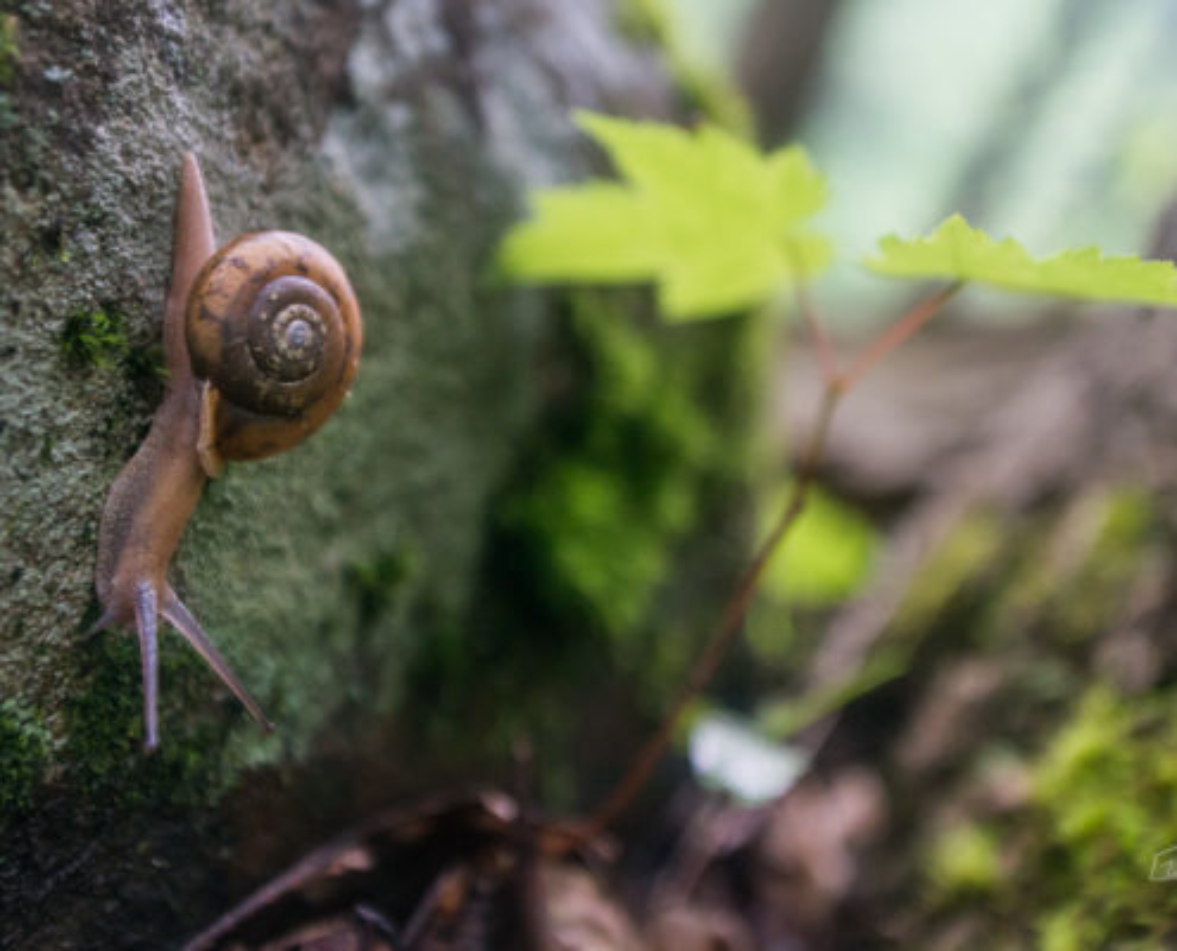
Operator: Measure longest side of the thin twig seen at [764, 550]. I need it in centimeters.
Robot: approximately 7.8 cm
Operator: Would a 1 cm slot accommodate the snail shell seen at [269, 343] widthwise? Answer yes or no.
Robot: no
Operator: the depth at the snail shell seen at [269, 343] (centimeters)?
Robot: approximately 8.9 cm
